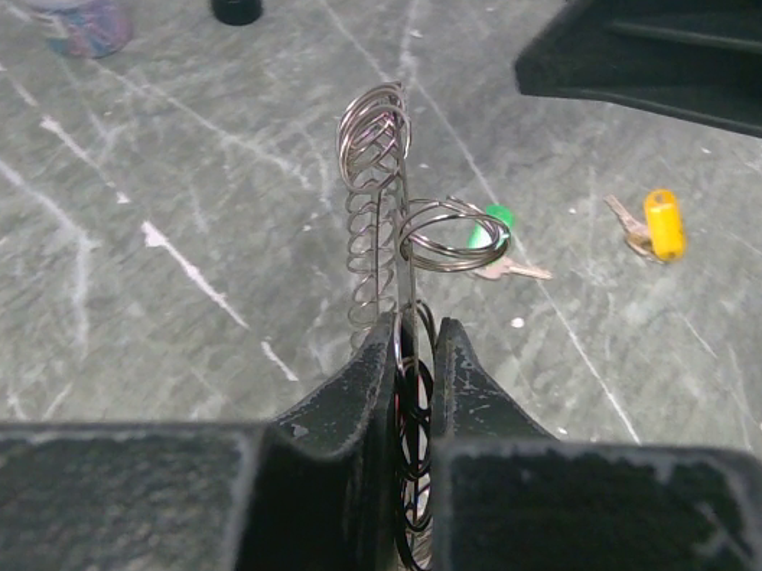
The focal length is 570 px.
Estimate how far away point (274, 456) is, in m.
0.037
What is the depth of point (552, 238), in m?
0.379
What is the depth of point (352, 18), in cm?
46.7
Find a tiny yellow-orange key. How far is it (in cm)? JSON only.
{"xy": [664, 224], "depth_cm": 37.1}
